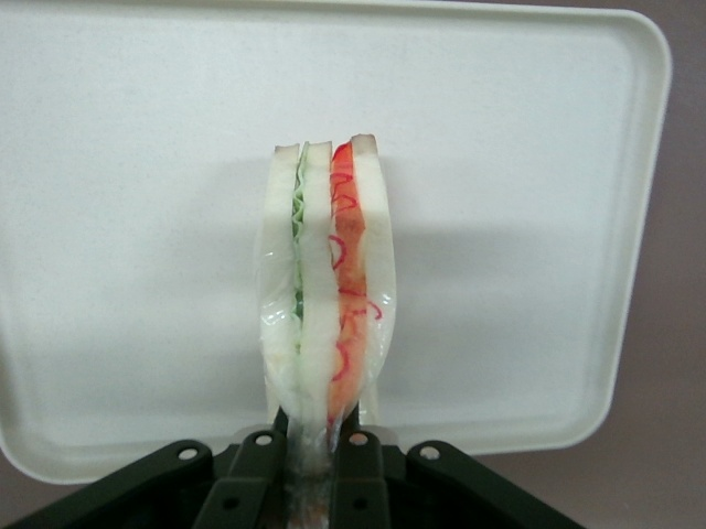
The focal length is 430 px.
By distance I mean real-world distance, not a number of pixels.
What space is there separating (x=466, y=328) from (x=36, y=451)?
27.1 cm

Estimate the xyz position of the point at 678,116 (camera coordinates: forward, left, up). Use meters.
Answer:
(0.251, -0.190, 0.091)

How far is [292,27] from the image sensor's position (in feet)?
0.702

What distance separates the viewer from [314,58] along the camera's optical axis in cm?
21.9

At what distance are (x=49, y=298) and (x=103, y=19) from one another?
14.8 centimetres

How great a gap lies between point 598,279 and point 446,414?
0.433 feet

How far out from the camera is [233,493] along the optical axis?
9.0 centimetres

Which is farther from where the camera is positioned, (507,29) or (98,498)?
(507,29)

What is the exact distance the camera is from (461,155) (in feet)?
0.791

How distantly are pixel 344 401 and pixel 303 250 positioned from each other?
51 mm

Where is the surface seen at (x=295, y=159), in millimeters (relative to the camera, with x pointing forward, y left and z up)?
(174, 25, 45)

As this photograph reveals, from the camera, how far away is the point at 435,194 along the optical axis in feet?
0.804

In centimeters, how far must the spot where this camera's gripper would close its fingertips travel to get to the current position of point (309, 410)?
3.8

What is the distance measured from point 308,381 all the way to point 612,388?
26.0 cm

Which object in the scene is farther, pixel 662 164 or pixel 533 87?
pixel 662 164

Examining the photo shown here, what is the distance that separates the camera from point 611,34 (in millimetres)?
234

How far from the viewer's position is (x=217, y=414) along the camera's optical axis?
26.6cm

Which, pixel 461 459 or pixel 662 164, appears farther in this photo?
pixel 662 164

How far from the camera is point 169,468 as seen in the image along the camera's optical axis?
4.07 inches

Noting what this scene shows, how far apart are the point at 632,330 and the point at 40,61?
0.375m

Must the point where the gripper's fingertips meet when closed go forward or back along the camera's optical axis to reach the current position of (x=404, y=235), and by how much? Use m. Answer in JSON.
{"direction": "forward", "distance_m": 0.086}

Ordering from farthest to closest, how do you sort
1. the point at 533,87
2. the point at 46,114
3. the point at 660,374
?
the point at 660,374 → the point at 533,87 → the point at 46,114

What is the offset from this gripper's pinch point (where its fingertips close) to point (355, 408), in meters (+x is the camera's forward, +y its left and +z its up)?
(-0.025, -0.012, 0.008)

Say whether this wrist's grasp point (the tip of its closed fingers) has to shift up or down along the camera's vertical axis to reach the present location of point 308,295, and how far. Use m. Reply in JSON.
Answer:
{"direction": "up", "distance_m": 0.044}

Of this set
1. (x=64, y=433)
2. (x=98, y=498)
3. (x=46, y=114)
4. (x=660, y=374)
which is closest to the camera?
(x=98, y=498)

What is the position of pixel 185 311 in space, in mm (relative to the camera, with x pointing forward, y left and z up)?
(246, 98, -24)

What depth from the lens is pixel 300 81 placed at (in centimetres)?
22.1
